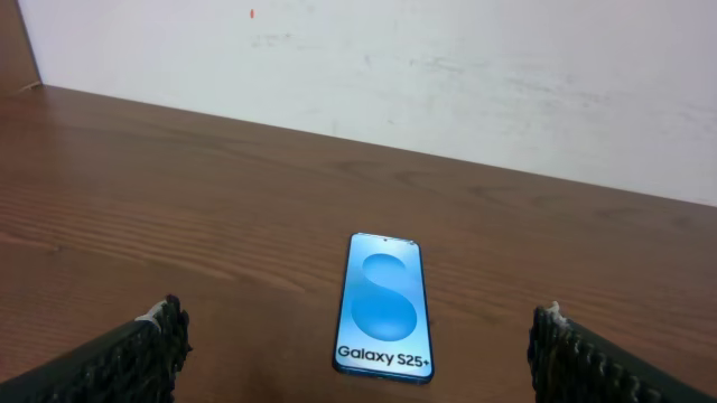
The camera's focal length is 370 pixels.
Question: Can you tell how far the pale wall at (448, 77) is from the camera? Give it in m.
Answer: 0.553 meters

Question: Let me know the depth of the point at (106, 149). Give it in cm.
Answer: 46.4 centimeters

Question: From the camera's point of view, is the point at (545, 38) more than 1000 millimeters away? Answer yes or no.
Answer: No

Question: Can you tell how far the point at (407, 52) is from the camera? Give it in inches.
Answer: 21.2 inches

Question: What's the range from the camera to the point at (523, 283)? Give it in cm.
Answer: 37.6 centimeters

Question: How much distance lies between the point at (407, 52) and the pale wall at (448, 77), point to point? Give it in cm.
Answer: 7.5 centimeters

